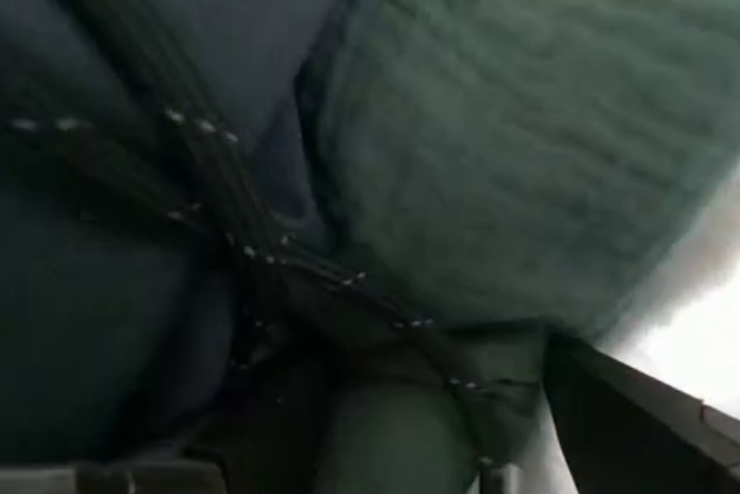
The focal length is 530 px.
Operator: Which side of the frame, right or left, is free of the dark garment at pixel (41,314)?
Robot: right
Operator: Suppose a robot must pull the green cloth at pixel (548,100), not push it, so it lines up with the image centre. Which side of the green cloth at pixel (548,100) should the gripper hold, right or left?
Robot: left
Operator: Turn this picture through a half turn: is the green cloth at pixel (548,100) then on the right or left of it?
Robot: left
